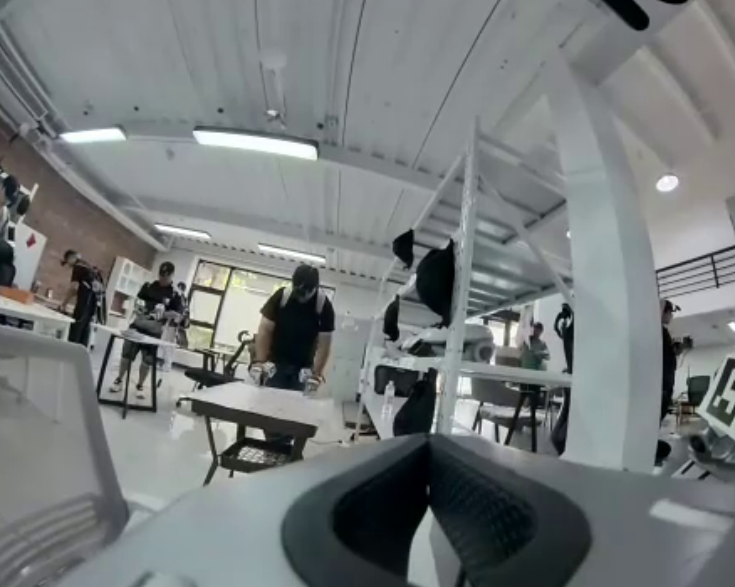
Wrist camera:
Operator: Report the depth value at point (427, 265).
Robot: Around 29.2 inches.
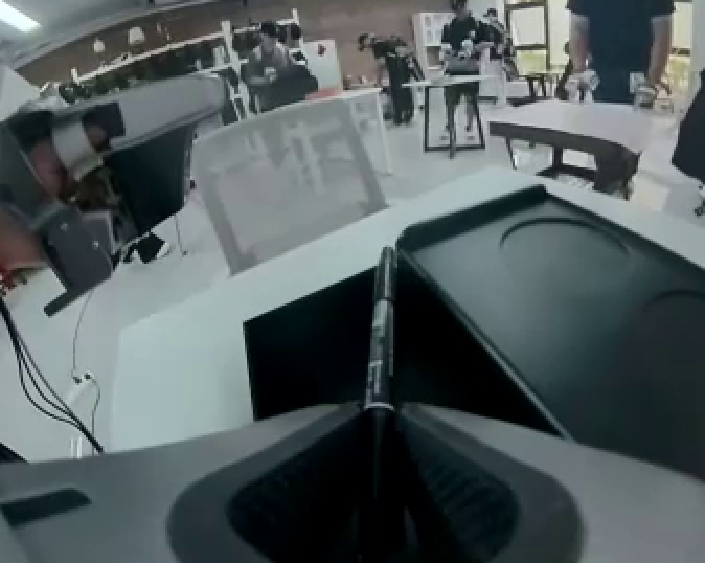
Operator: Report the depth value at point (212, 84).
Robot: Around 6.7 inches.
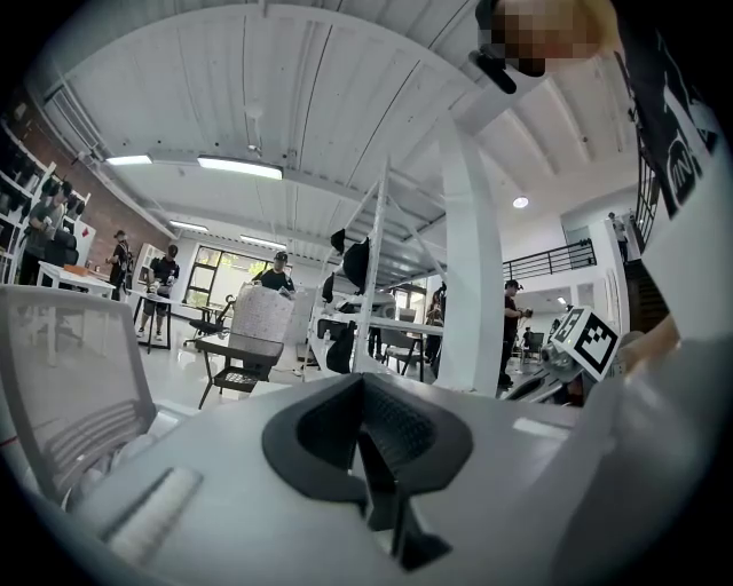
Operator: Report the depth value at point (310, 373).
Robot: Around 97.5 inches.
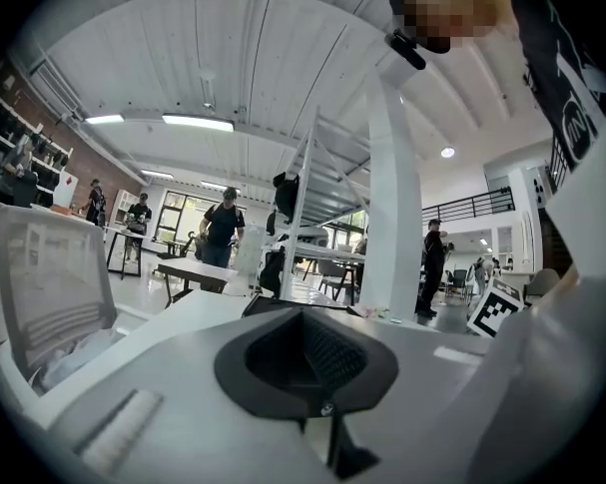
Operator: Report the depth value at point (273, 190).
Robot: Around 167.9 inches.
